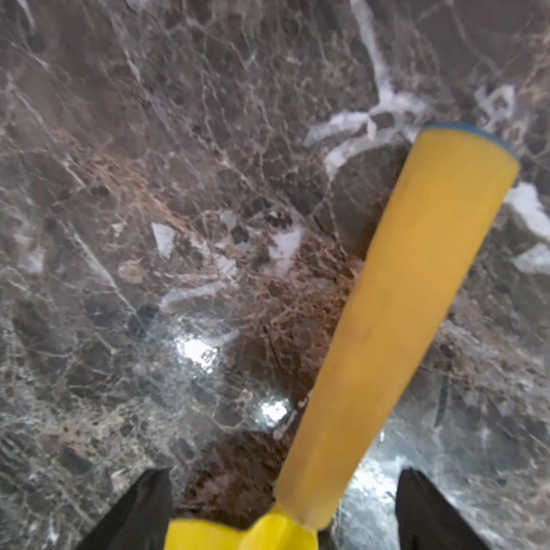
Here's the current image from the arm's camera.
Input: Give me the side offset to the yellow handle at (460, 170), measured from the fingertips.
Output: 4.1 cm to the right
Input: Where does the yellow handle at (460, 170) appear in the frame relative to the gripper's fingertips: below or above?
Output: above
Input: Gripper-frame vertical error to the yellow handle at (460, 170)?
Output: 7.2 cm up
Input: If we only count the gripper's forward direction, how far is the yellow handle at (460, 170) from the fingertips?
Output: approx. 2.3 cm
